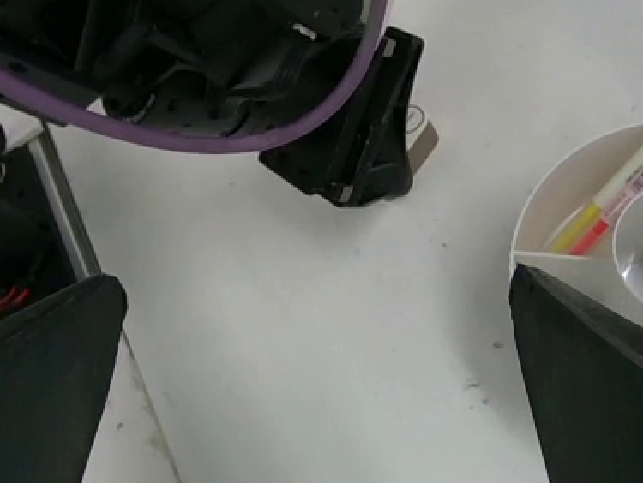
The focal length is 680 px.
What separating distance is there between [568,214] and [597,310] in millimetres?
244

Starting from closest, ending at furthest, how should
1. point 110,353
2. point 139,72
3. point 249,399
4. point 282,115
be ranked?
point 110,353 → point 139,72 → point 282,115 → point 249,399

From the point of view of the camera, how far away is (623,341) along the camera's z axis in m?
0.10

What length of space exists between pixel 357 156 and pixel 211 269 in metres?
0.17

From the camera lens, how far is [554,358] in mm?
121

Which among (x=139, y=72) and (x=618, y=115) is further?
(x=618, y=115)

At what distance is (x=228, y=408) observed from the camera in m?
0.43

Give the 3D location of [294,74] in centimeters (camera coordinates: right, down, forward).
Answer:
(-1.0, -6.2, 24.8)

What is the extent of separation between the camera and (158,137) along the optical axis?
0.882ft

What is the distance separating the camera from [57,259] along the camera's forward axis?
514 mm

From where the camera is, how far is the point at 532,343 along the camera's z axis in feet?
0.45

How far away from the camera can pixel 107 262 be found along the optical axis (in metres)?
0.50

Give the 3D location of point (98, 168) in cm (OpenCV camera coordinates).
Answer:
(-17.7, -5.8, 54.1)

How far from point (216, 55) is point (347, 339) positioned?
0.730 ft

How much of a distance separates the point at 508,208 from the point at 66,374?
341mm

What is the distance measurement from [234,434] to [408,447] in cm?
10.9

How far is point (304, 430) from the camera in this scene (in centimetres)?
41.1

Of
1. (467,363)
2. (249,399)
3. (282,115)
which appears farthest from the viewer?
(249,399)

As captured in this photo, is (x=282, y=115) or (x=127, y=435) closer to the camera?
(x=282, y=115)

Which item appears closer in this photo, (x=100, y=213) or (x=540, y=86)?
(x=540, y=86)

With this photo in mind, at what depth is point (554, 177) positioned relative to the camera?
322 mm

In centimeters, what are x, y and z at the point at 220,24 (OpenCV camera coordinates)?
(-3.7, -7.8, 24.2)

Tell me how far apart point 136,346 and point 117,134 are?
24.2cm
